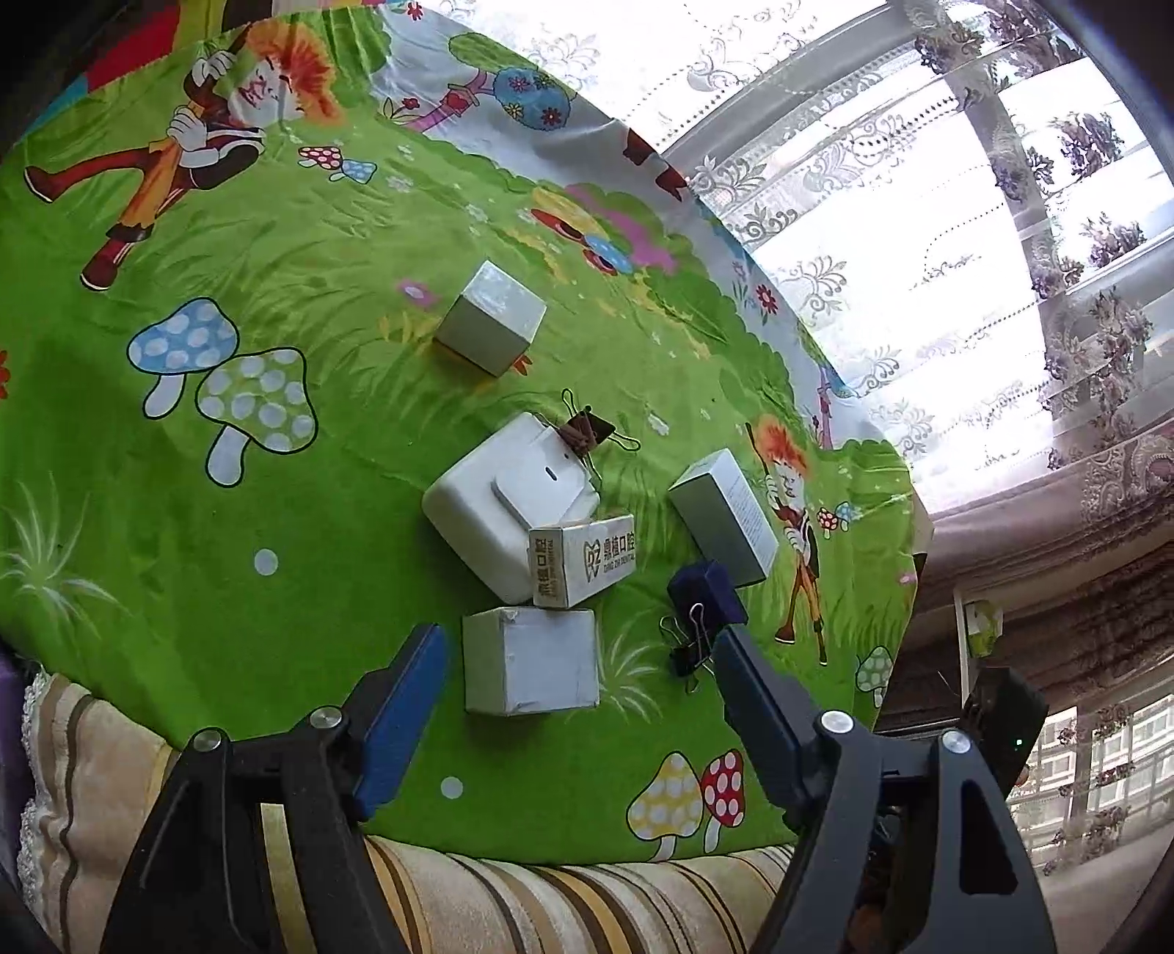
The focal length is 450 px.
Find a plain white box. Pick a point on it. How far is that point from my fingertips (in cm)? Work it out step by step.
Where the fingertips would meet: pixel (577, 624), depth ≈ 13.1 cm
Plain white box: pixel (530, 661), depth ≈ 15.7 cm
Forward = object depth - fingertip depth = 15.7 - 13.1 = 2.6 cm
Right of the fingertips ≈ -1.7 cm
Down from the fingertips ≈ 2.1 cm
Distance = sqrt(forward^2 + right^2 + down^2) = sqrt(2.6^2 + (-1.7)^2 + 2.1^2) = 3.7 cm
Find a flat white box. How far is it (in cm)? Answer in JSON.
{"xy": [506, 498], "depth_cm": 18.2}
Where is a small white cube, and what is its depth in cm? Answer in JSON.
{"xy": [492, 320], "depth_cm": 20.3}
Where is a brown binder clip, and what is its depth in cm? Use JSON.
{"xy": [588, 433], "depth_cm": 22.7}
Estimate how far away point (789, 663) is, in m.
0.34
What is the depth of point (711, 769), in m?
0.24
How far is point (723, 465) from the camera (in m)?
0.28
